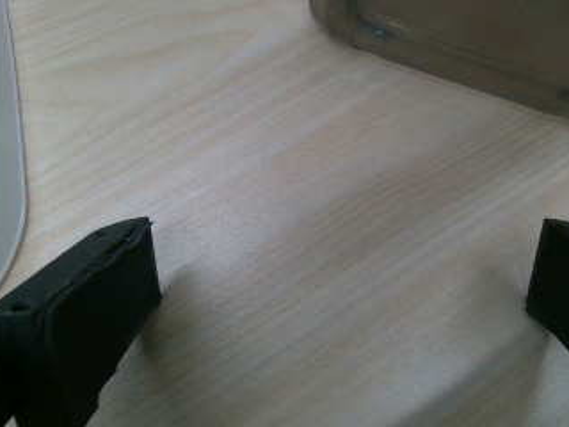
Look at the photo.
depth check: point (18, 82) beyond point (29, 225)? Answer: yes
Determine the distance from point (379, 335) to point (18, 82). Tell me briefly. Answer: The actual distance between point (379, 335) and point (18, 82) is close to 14.4cm.
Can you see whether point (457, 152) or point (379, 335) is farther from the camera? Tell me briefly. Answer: Depth comparison of point (457, 152) and point (379, 335): the farther is point (457, 152).
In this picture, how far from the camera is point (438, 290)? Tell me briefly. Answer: From the viewpoint of this photo, point (438, 290) is 9.7cm away.
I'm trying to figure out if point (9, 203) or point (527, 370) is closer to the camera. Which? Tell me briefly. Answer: Comparing point (9, 203) and point (527, 370), the smaller distance from the camera belongs to point (527, 370).
